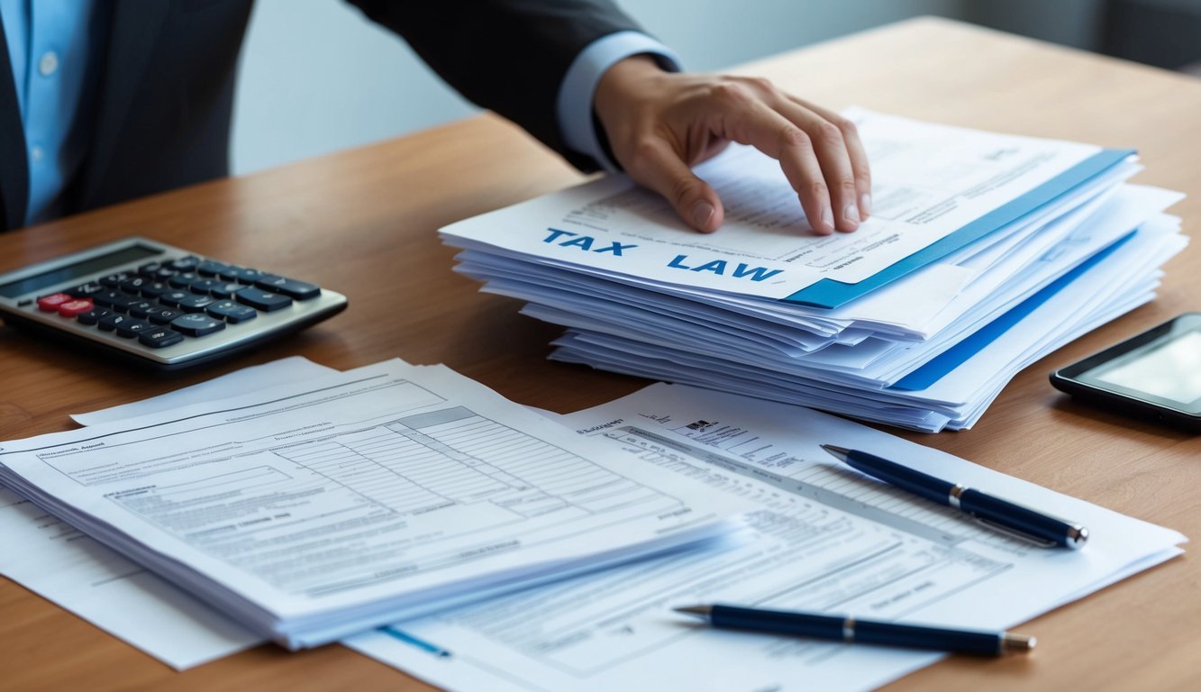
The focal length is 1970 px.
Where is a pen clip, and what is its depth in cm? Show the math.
Location: (1014, 532)
Edges: (968, 515), (1053, 547)
Apparent size = √((1053 − 968)² + (547 − 515)²) = 91 px
Actual size ≈ 3.5 cm
Distance = focal length × actual size ÷ apparent size = 1970 × 3.5 ÷ 91 = 75.8 cm
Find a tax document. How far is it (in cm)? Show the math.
Location: (774, 214)
Edges: (451, 243), (1100, 151)
Apparent size = √((1100 − 451)² + (243 − 151)²) = 655 px
Actual size ≈ 32.4 cm
Distance = focal length × actual size ÷ apparent size = 1970 × 32.4 ÷ 655 = 97.4 cm
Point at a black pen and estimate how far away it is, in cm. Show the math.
Location: (862, 630)
Edges: (678, 612), (1032, 648)
Apparent size = √((1032 − 678)² + (648 − 612)²) = 356 px
Actual size ≈ 12.8 cm
Distance = focal length × actual size ÷ apparent size = 1970 × 12.8 ÷ 356 = 70.8 cm
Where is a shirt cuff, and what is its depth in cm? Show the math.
Location: (586, 88)
Edges: (565, 143), (635, 31)
Apparent size = √((635 − 565)² + (143 − 31)²) = 132 px
Actual size ≈ 7.7 cm
Distance = focal length × actual size ÷ apparent size = 1970 × 7.7 ÷ 132 = 114.9 cm
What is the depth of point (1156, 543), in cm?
76.3
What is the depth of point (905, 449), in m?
0.844
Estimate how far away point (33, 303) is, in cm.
98.2
